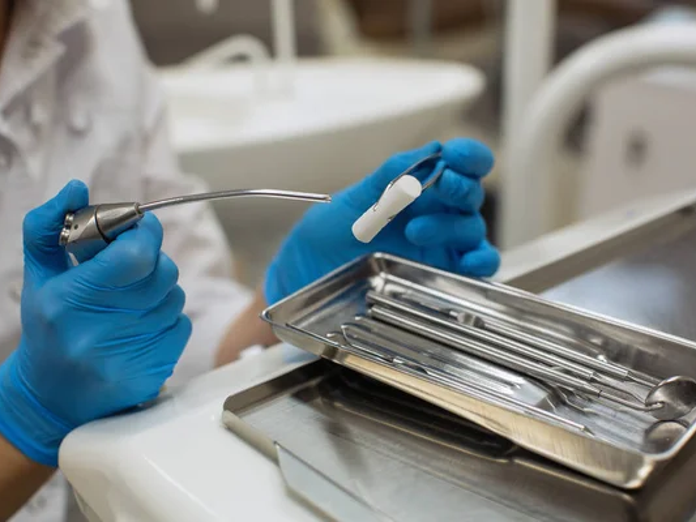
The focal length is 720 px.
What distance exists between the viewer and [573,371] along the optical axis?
1.22ft

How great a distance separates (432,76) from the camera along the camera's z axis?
1375 millimetres

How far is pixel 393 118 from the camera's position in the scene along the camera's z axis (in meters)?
1.16

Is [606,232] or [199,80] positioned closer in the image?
[606,232]

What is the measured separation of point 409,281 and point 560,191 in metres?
1.44

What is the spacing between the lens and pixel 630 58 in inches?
33.0

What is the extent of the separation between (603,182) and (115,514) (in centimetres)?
106

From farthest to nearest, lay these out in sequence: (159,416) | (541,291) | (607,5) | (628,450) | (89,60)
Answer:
(607,5) → (89,60) → (541,291) → (159,416) → (628,450)

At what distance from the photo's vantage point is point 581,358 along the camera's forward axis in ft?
1.25

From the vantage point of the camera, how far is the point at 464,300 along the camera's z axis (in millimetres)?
434

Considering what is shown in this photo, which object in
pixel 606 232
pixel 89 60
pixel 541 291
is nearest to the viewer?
pixel 541 291

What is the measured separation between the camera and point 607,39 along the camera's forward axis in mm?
879

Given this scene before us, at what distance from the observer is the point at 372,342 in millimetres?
395

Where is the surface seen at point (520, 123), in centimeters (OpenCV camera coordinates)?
(25, -20, 102)

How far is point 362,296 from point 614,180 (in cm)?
89

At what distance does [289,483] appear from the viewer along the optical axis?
1.07 feet

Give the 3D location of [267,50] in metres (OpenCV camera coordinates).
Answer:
(-0.17, -0.45, 1.54)

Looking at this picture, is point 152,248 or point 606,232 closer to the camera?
point 152,248

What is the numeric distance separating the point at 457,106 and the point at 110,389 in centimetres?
102

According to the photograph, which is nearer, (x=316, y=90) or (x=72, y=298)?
(x=72, y=298)

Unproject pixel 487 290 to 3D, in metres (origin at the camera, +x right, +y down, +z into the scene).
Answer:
(0.08, 0.02, 0.43)

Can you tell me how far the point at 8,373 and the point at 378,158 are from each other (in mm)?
793

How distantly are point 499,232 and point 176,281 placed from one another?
860mm
